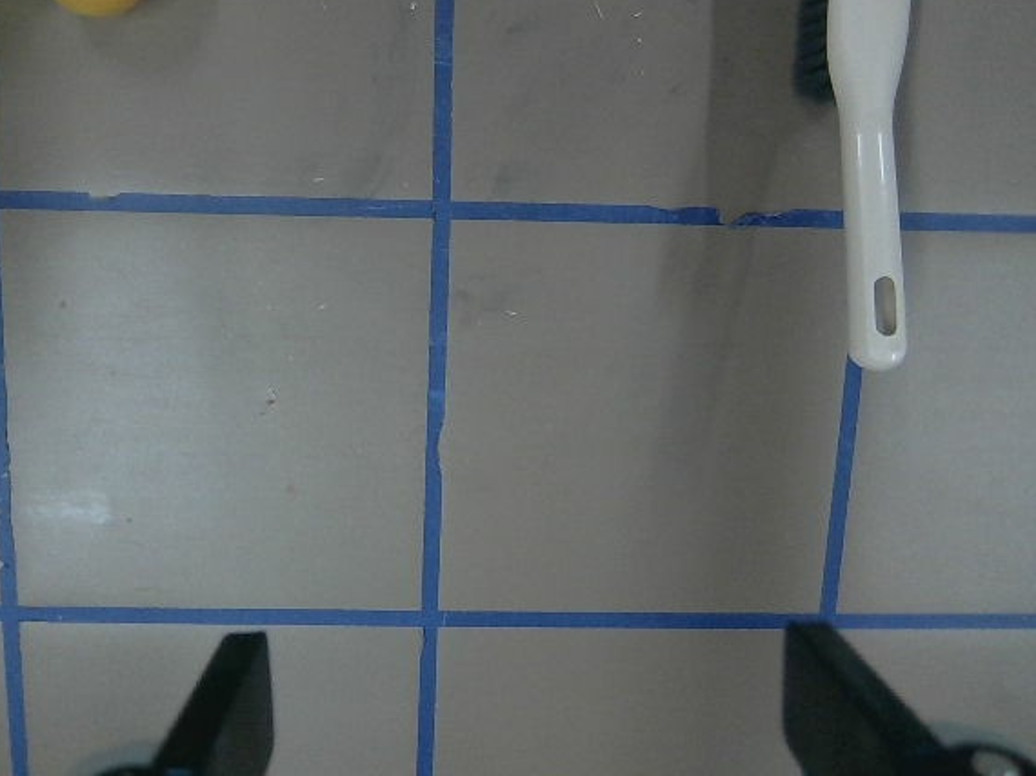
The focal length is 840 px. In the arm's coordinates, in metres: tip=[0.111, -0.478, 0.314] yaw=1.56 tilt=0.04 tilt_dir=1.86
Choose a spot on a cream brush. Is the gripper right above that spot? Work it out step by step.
Cream brush: pixel (873, 102)
Going straight down, the gripper lands at: (464, 393)
Gap right in the image ≈ 0.196 m
Gap up in the image ≈ 0.144 m
Image right, in the arm's axes = (cos(yaw), sin(yaw)) = (cos(1.56), sin(1.56)) = (0.011, 1.000)
Image up, in the arm's axes = (-sin(yaw), cos(yaw)) = (-1.000, 0.011)
Move = gap right × image right + gap up × image up = 0.196 × (0.011, 1.000) + 0.144 × (-1.000, 0.011) = (-0.142, 0.198) m
Goal = tip + move = (0.111, -0.478) + (-0.142, 0.198) = (-0.031, -0.280) m
Length of the move = √((-0.142)² + 0.198²) = 0.244 m
Lined up (within 0.02 m)? 0.244 ≥ 0.02, so no
